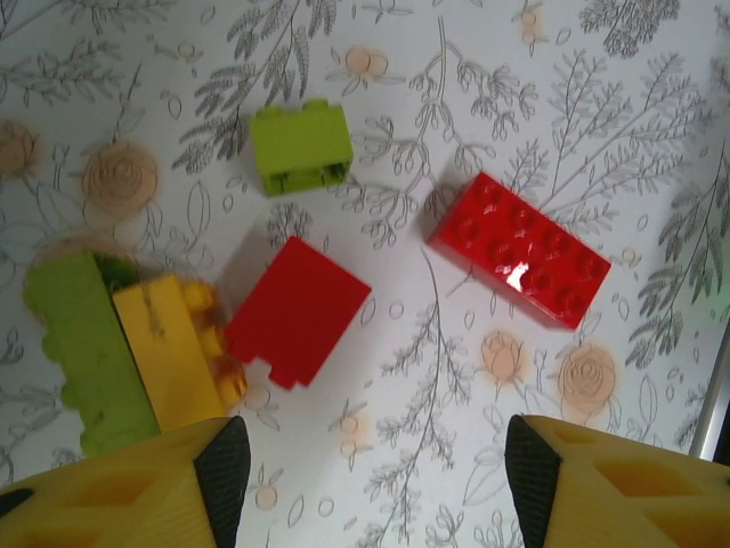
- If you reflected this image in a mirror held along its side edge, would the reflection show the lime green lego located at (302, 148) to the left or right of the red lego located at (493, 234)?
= right
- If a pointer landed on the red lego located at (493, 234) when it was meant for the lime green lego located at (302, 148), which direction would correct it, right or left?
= left
